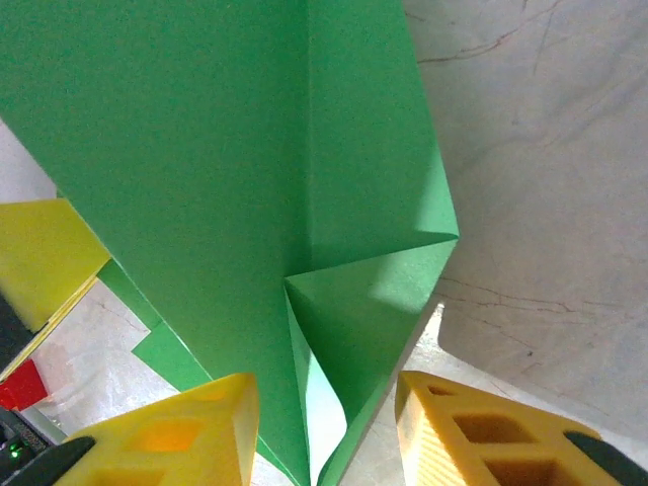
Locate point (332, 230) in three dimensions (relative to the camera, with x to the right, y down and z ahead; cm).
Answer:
(0.3, -0.3, 9.8)

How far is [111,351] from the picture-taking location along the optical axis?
0.211 meters

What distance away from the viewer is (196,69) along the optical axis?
7.3 cm

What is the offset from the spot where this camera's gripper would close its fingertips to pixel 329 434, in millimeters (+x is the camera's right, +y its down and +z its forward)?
(1, 17, 16)

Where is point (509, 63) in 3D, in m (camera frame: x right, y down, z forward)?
(0.036, -0.034, 0.075)

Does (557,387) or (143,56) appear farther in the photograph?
(557,387)

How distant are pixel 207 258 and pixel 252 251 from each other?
0.011 meters

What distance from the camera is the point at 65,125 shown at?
6.4 cm

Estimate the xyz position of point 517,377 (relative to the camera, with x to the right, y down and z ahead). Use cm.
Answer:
(4.7, 3.1, 9.4)

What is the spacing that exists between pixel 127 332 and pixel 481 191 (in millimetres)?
178

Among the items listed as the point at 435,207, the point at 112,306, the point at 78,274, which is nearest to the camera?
the point at 435,207

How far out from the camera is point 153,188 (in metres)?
0.076

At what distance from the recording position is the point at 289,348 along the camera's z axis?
0.111 meters

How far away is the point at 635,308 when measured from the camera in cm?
7.6

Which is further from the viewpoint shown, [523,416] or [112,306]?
[112,306]

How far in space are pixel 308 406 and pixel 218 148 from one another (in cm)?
7.5

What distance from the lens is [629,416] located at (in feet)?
0.272

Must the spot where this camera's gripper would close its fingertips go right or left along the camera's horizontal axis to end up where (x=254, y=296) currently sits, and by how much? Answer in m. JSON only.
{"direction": "left", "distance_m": 0.017}

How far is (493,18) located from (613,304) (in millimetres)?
60

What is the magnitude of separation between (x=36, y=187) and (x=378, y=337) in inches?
7.65

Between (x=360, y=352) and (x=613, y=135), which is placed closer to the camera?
(x=613, y=135)

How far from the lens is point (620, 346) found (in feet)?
0.262

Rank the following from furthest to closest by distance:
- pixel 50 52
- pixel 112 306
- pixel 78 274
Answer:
pixel 112 306 → pixel 78 274 → pixel 50 52

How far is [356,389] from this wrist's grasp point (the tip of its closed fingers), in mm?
13

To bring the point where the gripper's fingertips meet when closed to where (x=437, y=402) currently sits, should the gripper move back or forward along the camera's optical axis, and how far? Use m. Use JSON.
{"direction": "back", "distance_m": 0.020}

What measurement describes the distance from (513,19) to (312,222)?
2.32 inches

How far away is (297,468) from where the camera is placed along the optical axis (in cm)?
12.6
